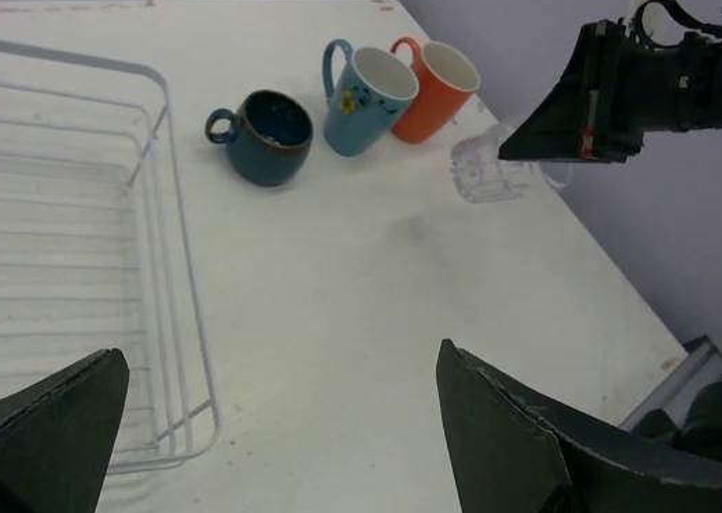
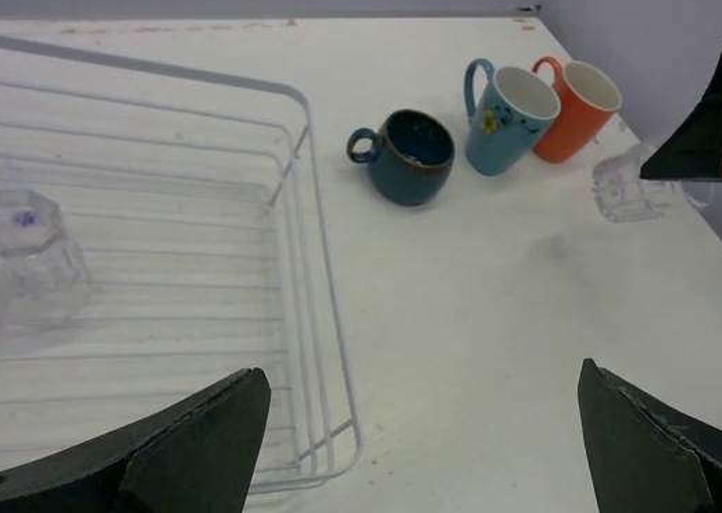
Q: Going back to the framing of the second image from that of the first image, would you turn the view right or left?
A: Left
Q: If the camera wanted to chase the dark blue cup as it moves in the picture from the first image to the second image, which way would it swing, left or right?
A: Right
